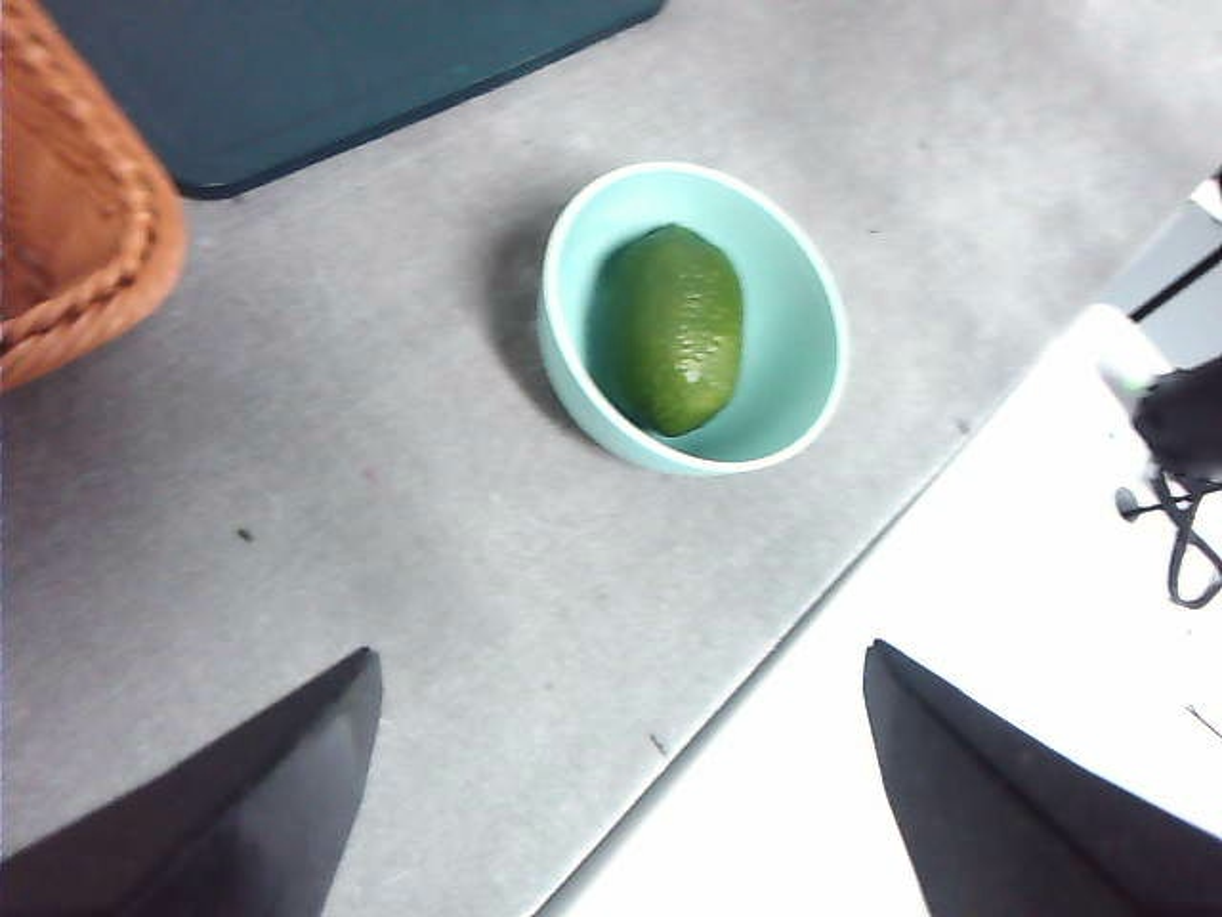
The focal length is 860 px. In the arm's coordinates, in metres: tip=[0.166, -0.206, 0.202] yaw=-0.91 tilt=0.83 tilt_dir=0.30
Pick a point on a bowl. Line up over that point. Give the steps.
Bowl: at (795, 339)
Going straight down, the gripper lands at: (427, 760)
Error right in the image ≈ 0.126 m
Error up in the image ≈ 0.160 m
Image right, in the arm's axes = (cos(yaw), sin(yaw)) = (cos(-0.91), sin(-0.91)) = (0.614, -0.790)
Image up, in the arm's axes = (-sin(yaw), cos(yaw)) = (0.790, 0.614)
Move = error right * image right + error up * image up = 0.126 * (0.614, -0.790) + 0.160 * (0.790, 0.614) = (0.204, -0.001) m
Goal = tip + move = (0.166, -0.206) + (0.204, -0.001) = (0.370, -0.207) m
Distance to move = sqrt(0.204^2 + (-0.001)^2) = 0.204 m
Lined up already (within 0.02 m)? 0.204 >= 0.02, so no
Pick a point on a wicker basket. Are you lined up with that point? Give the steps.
Wicker basket: at (90, 218)
Going straight down, the gripper lands at: (427, 760)
Error right in the image ≈ -0.115 m
Error up in the image ≈ 0.137 m
Image right, in the arm's axes = (cos(yaw), sin(yaw)) = (cos(-0.91), sin(-0.91)) = (0.614, -0.790)
Image up, in the arm's axes = (-sin(yaw), cos(yaw)) = (0.790, 0.614)
Move = error right * image right + error up * image up = -0.115 * (0.614, -0.790) + 0.137 * (0.790, 0.614) = (0.038, 0.175) m
Goal = tip + move = (0.166, -0.206) + (0.038, 0.175) = (0.204, -0.031) m
Distance to move = sqrt(0.038^2 + 0.175^2) = 0.179 m
Lined up (within 0.02 m)? 0.179 >= 0.02, so no
